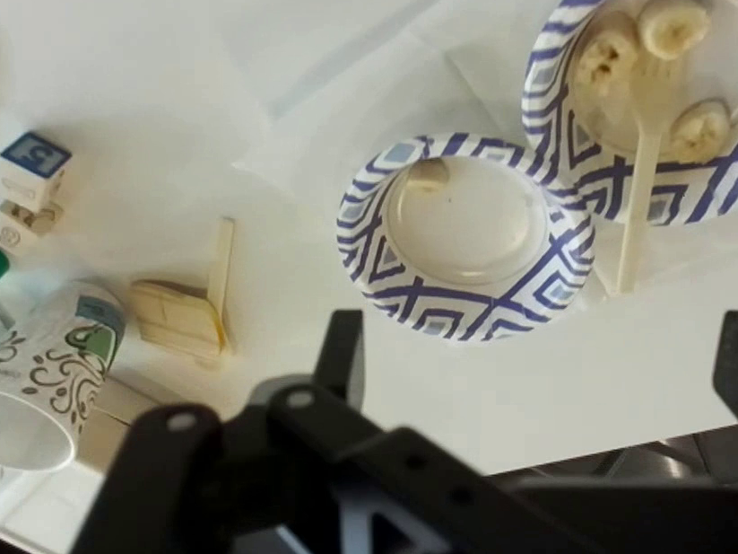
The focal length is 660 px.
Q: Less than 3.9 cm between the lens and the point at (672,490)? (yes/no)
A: no
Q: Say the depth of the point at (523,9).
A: 32.2 cm
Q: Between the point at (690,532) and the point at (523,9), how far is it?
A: 29.2 cm
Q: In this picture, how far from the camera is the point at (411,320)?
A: 42.3 cm
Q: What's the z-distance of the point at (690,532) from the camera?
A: 8.5 cm
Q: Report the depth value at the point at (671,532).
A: 8.5 cm
